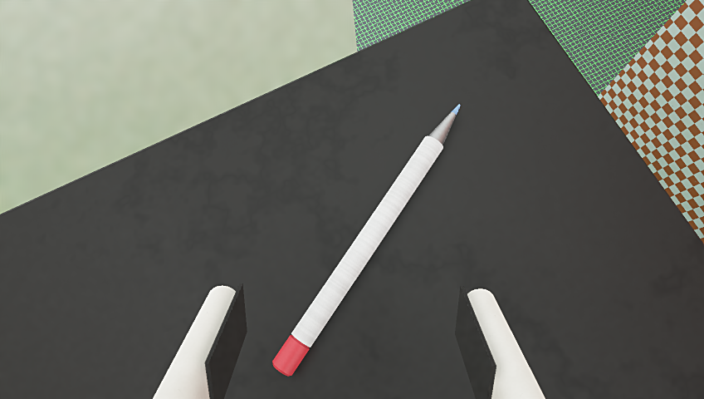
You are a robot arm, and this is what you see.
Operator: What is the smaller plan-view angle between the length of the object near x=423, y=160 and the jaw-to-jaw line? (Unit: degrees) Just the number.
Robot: 56
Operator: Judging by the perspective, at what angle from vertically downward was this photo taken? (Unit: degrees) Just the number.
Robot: 16
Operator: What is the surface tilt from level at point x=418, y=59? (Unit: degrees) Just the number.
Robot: 0
